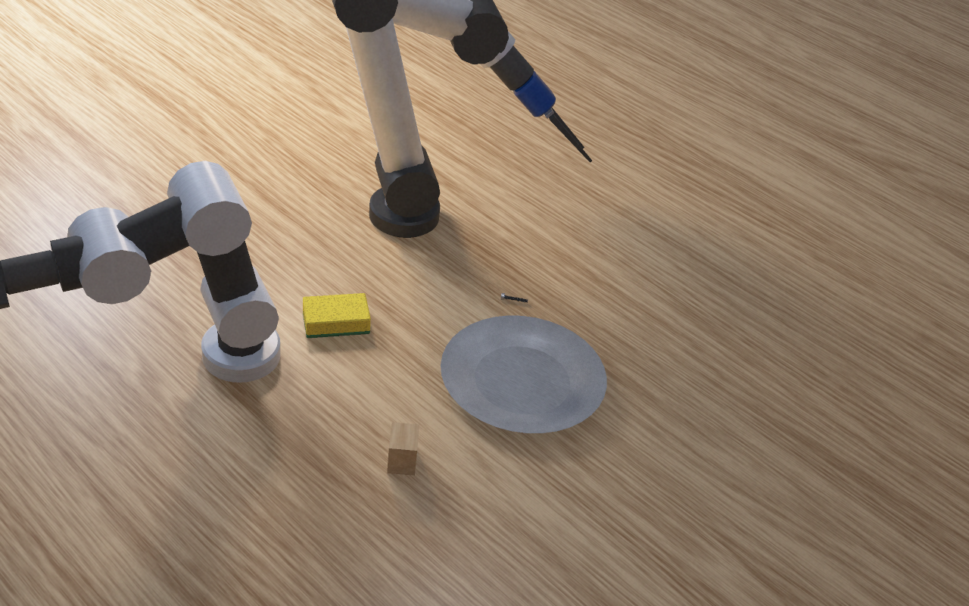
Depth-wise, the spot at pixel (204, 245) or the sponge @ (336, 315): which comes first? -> the spot at pixel (204, 245)
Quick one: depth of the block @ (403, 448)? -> 5ft
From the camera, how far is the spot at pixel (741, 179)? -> 8ft
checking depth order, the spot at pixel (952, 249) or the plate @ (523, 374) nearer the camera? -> the plate @ (523, 374)
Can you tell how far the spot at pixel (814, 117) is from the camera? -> 9ft
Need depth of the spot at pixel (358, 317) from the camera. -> 6ft
